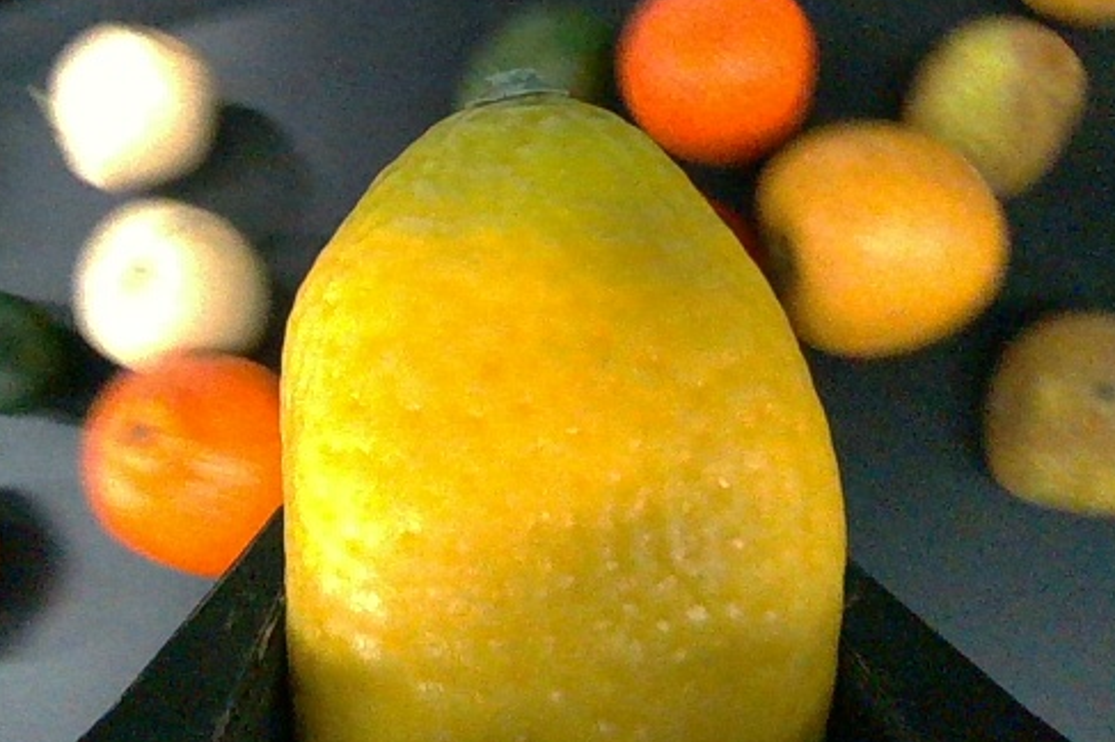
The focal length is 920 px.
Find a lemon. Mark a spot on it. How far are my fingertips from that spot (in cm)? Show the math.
Where the fingertips would meet: pixel (521, 516), depth ≈ 10.0 cm
Lemon: pixel (562, 507), depth ≈ 6.4 cm
Ahead = object depth − fingertip depth = 6.4 − 10.0 = -3.6 cm
Right of the fingertips ≈ 0.0 cm
Down from the fingertips ≈ -0.9 cm
Total distance = √(ahead² + right² + down²) = √((-3.6)² + 0.0² + (-0.9)²) = 3.7 cm
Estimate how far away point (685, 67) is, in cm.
36.6
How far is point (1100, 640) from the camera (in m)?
0.307
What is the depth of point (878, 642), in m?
0.073
